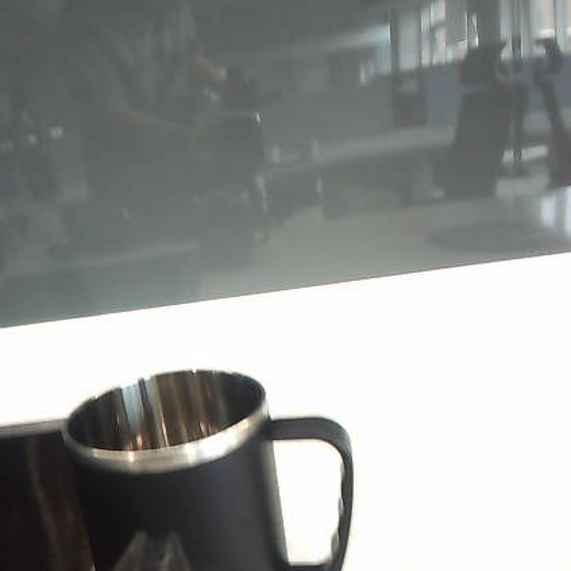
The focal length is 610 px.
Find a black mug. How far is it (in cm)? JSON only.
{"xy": [131, 432], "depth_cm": 27.9}
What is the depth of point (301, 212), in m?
0.60
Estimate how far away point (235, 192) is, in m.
0.59
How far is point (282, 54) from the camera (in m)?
0.56
